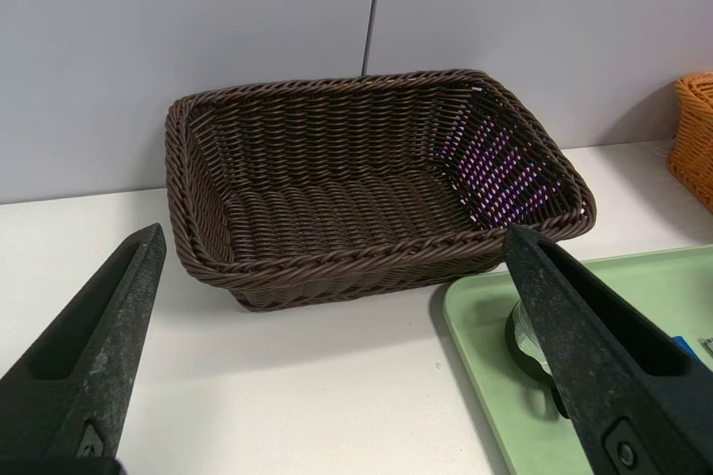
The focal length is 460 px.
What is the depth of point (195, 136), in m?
0.385
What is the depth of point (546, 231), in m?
0.303
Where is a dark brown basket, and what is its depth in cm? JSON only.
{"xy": [351, 183], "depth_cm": 45.6}
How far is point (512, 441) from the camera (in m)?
0.308
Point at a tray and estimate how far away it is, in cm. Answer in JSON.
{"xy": [683, 285], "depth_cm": 39.2}
